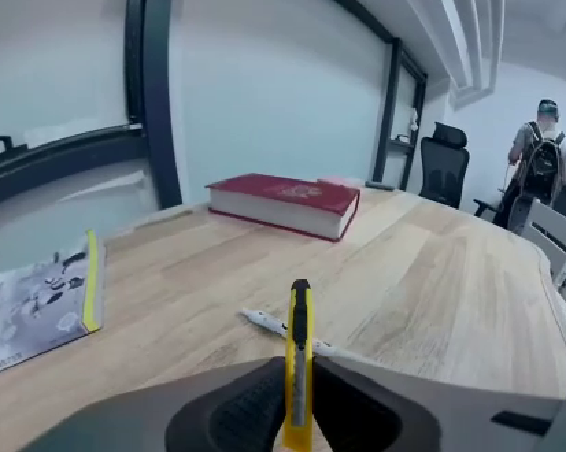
**Question:** Check the photo: how much farther is the spot at <158, 91> than the spot at <166, 343>? Tell me briefly.
**Answer:** 15.0 inches farther.

**Question:** What's the camera depth reading for the spot at <344, 374>? Answer in a sentence.
**Answer:** The depth is 2.8 inches.

**Question:** What distance separates the spot at <210, 225> from the camera? Answer in a sentence.
**Answer:** The depth is 14.4 inches.

**Question:** I want to know how far the yellow utility knife located at <298, 317> is from the camera. Tell me briefly.
**Answer:** Somewhere near 4.6 inches.

